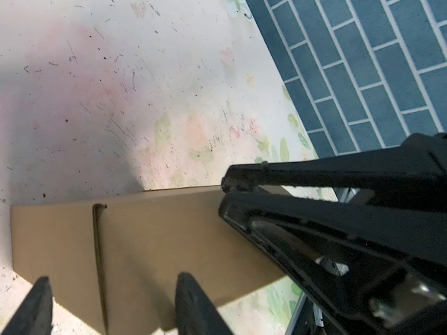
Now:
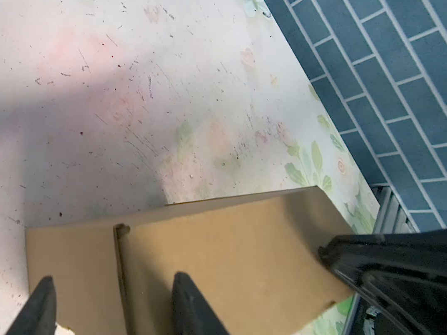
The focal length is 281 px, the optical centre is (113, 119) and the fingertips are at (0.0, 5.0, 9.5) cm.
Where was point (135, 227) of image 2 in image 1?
[109, 202]
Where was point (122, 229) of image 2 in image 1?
[99, 208]
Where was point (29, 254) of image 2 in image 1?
[13, 230]
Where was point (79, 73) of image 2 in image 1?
[66, 63]
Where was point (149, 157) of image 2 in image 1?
[129, 146]
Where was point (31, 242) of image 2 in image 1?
[16, 219]
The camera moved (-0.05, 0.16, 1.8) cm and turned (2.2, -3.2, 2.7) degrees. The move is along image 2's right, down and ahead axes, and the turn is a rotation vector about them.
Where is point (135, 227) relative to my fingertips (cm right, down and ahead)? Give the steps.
Same point in image 1: (109, 202)
Lens distortion: small
Corrected for the turn = (109, 202) rotated by (-2.2, 3.2, -2.7) degrees = (129, 214)
Shift in y = 214 - 227 = -13 px
Pixels from centre = 214 - 119 = 95 px
Depth = (focal length * move down - pixels from centre * move ahead) / shift = (281 * 0.16 - 95 * 1.8) / (-13) = (44.96 - 171) / (-13) = -126.04 / (-13) = 9.7 cm
Right of the camera: about 0.8 cm
Down from the camera: about 3.5 cm
From the fingertips = (right, down, depth) - fingertips = (0.8, 3.5, 9.7) - (0.0, 5.0, 9.5) = (0.8, -1.5, 0.2) cm
Between the fingers? maybe
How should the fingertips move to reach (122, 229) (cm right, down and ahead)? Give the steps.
Same point in image 1: (99, 208)
Lens distortion: small
Corrected for the turn = (99, 208) rotated by (-2.2, 3.2, -2.7) degrees = (119, 220)
Shift in y = 220 - 229 = -9 px, too small to triangulate
Depth: about 9.9 cm
Right of the camera: about 0.3 cm
Down from the camera: about 3.6 cm
From the fingertips = (right, down, depth) - fingertips = (0.3, 3.6, 9.9) - (0.0, 5.0, 9.5) = (0.3, -1.4, 0.4) cm
Between the fingers? maybe
